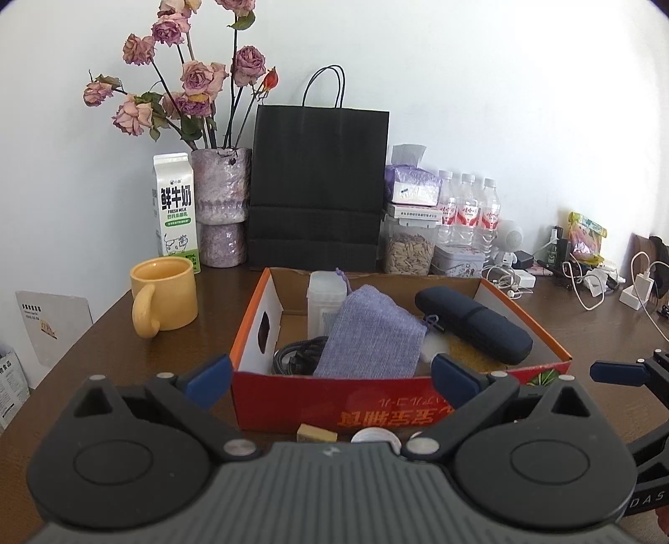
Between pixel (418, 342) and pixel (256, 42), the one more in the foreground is pixel (418, 342).
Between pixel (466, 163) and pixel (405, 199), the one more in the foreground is pixel (405, 199).
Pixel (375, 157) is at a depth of 0.551 m.
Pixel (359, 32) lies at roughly 0.544 m from the camera.
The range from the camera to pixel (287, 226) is 0.597 m.
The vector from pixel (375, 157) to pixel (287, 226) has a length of 0.216 m.
